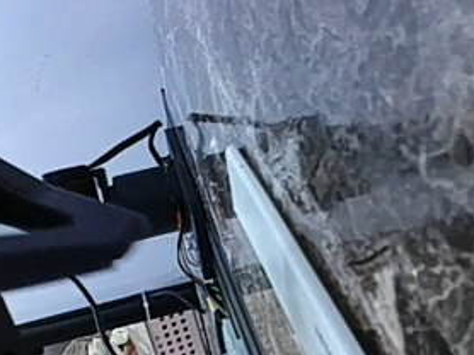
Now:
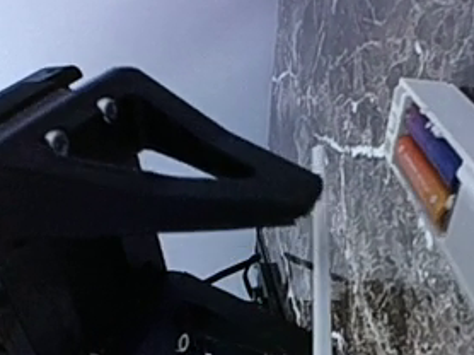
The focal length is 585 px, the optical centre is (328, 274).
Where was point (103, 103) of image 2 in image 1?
moved
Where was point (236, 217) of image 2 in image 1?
moved
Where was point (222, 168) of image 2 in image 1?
moved
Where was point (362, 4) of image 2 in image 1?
out of view
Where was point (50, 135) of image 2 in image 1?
moved
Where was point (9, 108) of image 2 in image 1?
moved
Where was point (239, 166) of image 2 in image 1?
moved
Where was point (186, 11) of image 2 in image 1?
out of view
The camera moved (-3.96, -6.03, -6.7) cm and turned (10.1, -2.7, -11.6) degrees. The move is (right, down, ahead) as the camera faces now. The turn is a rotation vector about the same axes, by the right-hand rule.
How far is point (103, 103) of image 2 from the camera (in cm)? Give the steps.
In image 1: it moved, so can't triangulate
Estimated depth ≈ 14.5 cm
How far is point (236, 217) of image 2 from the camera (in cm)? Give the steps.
In image 1: it moved, so can't triangulate
Estimated depth ≈ 12.6 cm
